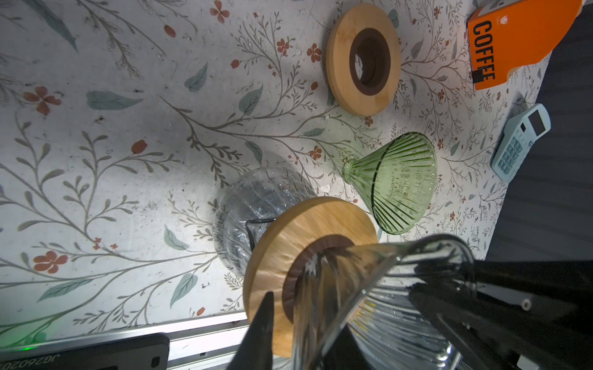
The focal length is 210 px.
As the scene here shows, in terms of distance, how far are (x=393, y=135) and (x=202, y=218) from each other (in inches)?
10.51

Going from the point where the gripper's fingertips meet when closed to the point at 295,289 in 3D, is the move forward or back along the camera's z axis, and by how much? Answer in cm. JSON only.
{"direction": "forward", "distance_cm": 2.9}

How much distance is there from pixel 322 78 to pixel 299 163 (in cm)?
9.0

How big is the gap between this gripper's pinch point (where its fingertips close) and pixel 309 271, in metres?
0.03

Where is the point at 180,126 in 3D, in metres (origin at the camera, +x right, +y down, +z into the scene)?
(-0.095, -0.045, 0.171)

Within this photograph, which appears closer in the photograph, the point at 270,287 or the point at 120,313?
the point at 270,287

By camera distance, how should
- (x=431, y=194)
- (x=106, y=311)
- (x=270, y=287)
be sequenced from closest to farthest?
(x=270, y=287) < (x=106, y=311) < (x=431, y=194)

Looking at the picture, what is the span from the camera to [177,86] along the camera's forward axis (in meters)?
0.17

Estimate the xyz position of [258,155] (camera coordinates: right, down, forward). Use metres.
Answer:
(-0.038, -0.028, 0.208)

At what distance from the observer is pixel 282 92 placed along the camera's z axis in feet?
0.68

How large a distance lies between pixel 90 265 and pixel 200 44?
0.601 feet

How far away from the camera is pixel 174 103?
16.6 centimetres

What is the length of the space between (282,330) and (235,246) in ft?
0.30

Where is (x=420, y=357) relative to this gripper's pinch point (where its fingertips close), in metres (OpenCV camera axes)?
(0.075, 0.046, 0.031)

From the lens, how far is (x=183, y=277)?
0.20m

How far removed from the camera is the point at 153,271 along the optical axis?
0.598 ft

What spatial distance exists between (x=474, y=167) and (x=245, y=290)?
52.1 cm

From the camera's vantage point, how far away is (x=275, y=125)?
0.21 meters

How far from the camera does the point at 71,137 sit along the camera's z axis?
0.465ft

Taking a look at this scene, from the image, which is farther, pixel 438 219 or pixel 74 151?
pixel 438 219

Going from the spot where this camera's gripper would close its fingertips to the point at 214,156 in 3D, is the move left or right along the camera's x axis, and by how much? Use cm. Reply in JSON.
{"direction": "left", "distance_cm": 7.4}

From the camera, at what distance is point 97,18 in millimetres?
137

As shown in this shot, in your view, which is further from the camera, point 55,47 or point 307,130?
point 307,130

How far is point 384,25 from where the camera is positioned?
0.22 m

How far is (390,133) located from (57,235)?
35.1cm

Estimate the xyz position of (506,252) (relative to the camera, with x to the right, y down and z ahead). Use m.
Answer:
(0.604, 0.181, 0.596)

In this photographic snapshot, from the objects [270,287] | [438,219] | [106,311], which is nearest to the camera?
[270,287]
